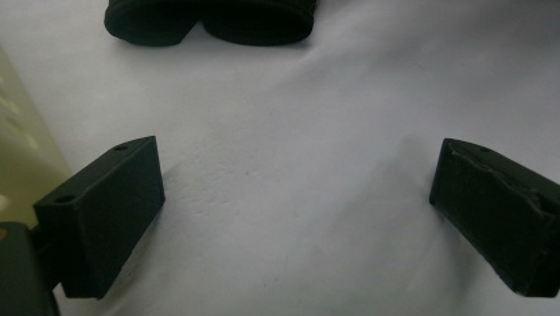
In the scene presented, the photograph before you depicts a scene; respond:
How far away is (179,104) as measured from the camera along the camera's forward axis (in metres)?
0.11

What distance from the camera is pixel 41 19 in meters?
0.13

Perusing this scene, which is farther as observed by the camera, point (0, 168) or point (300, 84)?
point (300, 84)

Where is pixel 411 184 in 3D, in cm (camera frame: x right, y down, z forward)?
(4.6, 0.9, 10.2)

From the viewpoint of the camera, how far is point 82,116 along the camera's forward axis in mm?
111

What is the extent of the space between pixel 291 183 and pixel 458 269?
59mm

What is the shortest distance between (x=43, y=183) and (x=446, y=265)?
0.401ft

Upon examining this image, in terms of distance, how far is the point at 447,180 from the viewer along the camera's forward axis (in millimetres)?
82

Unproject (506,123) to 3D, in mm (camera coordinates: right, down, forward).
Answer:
(89, -14, 114)

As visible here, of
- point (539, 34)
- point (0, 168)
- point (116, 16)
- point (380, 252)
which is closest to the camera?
point (0, 168)

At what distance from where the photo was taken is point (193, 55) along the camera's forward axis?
12.4cm

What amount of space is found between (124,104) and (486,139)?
0.14m

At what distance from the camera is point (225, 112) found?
113mm

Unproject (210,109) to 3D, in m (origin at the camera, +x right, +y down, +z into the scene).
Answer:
(-0.027, -0.019, 0.113)

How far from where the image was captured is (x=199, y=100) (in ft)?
0.38

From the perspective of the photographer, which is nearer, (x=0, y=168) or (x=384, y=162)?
(x=0, y=168)

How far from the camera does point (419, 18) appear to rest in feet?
0.45

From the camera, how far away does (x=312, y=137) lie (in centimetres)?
10.9

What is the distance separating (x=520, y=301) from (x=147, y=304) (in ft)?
0.36

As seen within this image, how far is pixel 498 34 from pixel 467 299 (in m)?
0.12

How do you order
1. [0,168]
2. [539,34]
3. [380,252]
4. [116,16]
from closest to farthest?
[0,168], [380,252], [116,16], [539,34]

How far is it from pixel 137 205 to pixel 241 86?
62 millimetres

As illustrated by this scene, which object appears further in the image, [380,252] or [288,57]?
[288,57]
